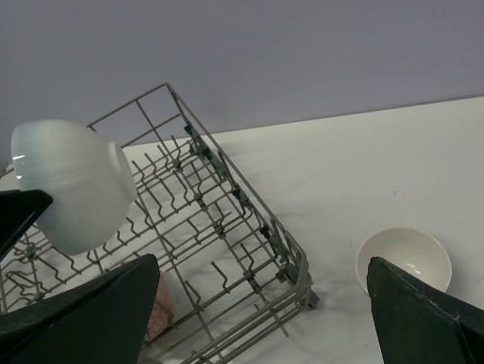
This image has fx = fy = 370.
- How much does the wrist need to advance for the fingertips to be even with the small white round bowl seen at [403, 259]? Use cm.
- 20.2 cm
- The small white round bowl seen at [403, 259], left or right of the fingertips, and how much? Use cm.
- 18.2 cm right
